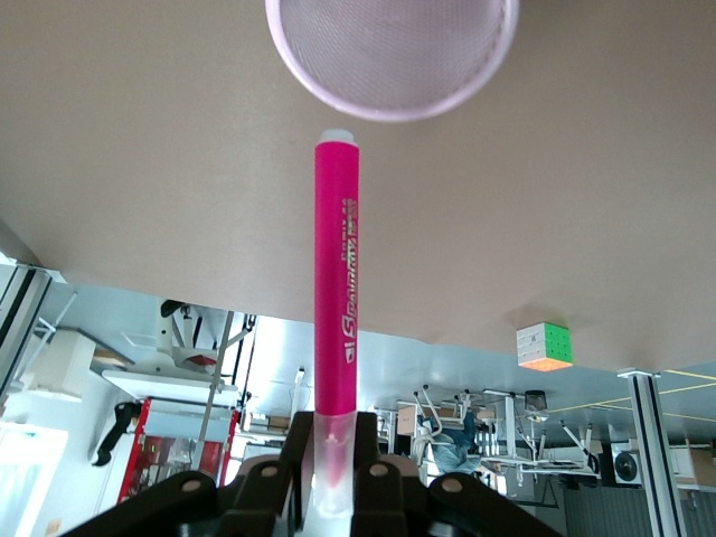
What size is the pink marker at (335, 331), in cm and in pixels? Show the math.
True span ≈ 12.7 cm
Edges: (334, 516), (337, 130)
Span in pixels = √((337 - 334)² + (516 - 130)²) = 386 px
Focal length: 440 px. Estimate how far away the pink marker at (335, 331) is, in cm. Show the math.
Distance from the camera = focal length · true span / span in pixels = 440 · 12.7 / 386 = 14.5 cm
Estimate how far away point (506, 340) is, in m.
0.785
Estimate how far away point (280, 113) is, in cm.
32.1
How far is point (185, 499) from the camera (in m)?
0.104
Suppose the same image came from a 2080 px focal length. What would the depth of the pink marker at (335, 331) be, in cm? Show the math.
Distance from the camera = focal length · true span / span in pixels = 2080 · 12.7 / 386 = 68.4 cm
